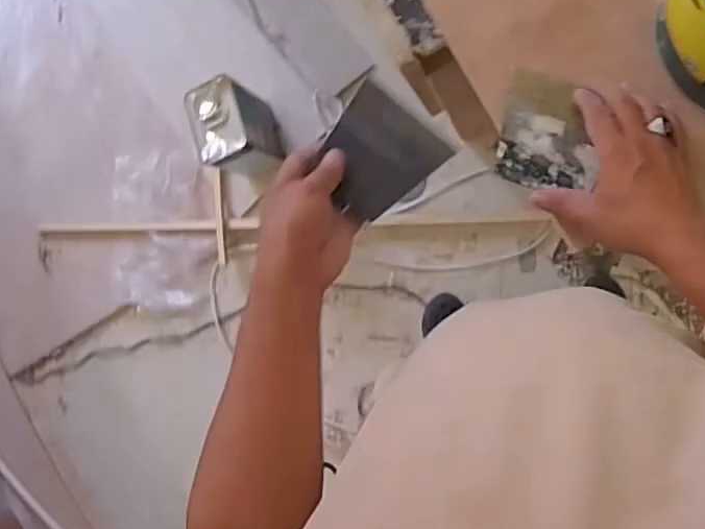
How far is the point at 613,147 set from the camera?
446mm

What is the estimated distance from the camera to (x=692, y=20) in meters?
0.396

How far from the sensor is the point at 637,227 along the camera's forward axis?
435 mm

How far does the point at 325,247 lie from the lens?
0.504 meters

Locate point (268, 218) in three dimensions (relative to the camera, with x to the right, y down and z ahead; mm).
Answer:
(-66, -34, 501)

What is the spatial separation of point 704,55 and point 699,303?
0.614 ft

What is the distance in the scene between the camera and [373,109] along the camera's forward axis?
0.538 m

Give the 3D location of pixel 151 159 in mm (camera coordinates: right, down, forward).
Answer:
(-494, -231, 1484)

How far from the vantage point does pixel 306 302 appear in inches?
18.80

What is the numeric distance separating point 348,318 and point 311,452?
0.979 metres

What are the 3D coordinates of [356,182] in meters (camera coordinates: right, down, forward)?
(0.003, -0.069, 0.544)

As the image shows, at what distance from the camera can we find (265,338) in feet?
1.501

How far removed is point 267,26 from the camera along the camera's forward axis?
144.4cm

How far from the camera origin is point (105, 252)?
1.546 meters
